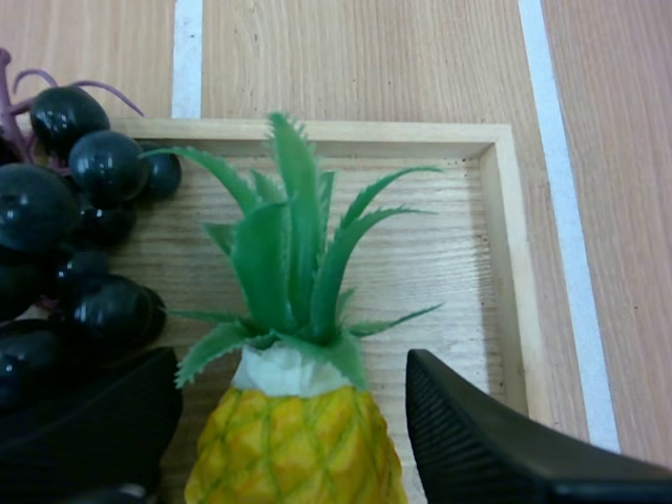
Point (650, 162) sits 19 cm from the camera.
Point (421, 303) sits 16 cm from the camera.
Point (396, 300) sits 16 cm from the camera.
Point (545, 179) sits 18 cm from the camera.
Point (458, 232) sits 16 cm from the camera.
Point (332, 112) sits 18 cm from the camera.
